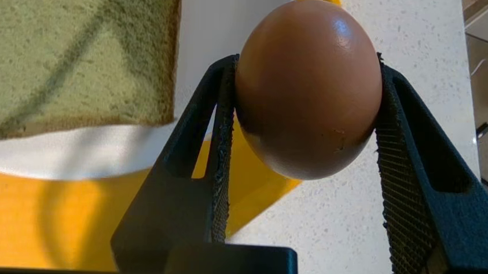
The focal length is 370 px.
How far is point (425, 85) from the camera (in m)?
0.348
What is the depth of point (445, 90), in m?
0.366
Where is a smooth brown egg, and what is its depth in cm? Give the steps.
Position in the image: (309, 66)
Edges: (235, 89), (381, 89)
Apparent size = 381 - 235 = 146 px
Physical size ≈ 4.1 cm
Depth = focal length · physical size / apparent size = 370 · 4.1 / 146 = 10.4 cm
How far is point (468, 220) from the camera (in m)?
0.072
